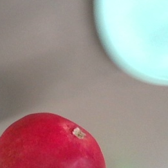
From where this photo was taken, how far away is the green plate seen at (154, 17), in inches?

Approximately 10.9 in.

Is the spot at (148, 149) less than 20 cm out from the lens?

No.

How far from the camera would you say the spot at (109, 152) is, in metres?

Approximately 0.415 m.

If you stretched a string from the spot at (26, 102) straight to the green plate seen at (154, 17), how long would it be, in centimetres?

Approximately 18.2 cm.

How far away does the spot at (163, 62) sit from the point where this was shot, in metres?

Approximately 0.308 m.

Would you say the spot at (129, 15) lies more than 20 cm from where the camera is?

Yes.

